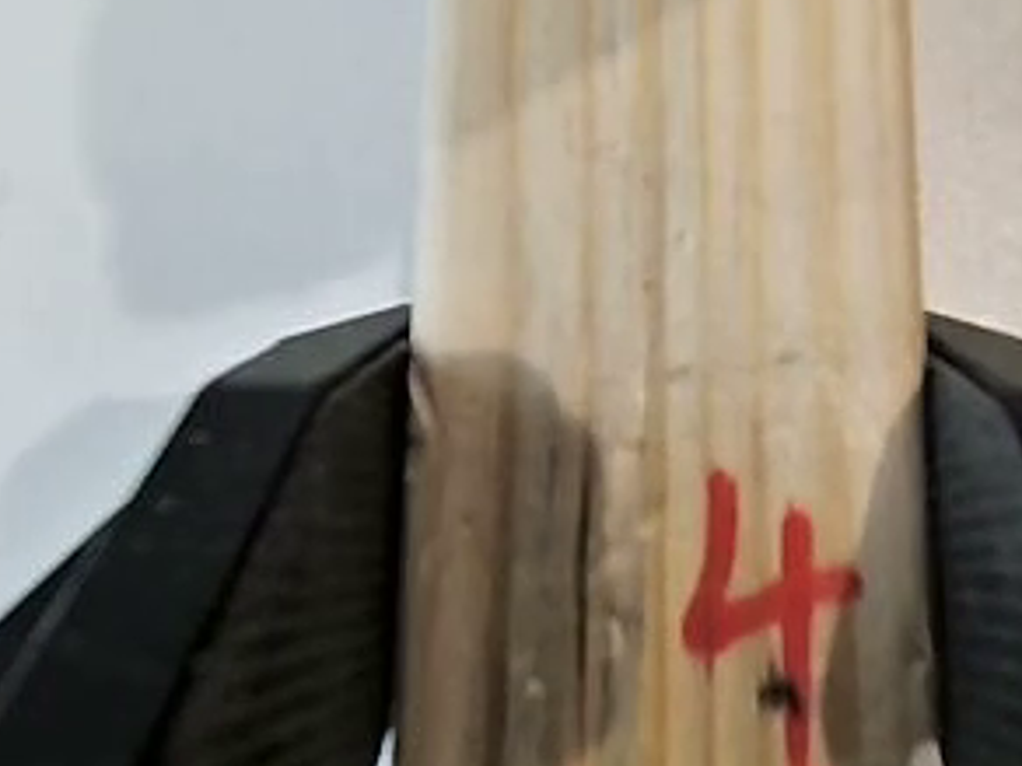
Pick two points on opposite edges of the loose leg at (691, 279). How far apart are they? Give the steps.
Actual size ≈ 4.0 cm
Opposite edges: (418, 279), (918, 279)
Size in pixels = 918 - 418 = 500 px
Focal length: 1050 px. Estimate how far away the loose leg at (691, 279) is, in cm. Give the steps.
Distance = focal length * actual size / size in pixels = 1050 * 4.0 / 500 = 8.4 cm
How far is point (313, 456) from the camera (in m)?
0.07
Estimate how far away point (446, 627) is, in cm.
7.9
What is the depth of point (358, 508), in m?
0.08
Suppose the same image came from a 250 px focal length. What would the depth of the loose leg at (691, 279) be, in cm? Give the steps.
Distance = focal length * actual size / size in pixels = 250 * 4.0 / 500 = 2.0 cm
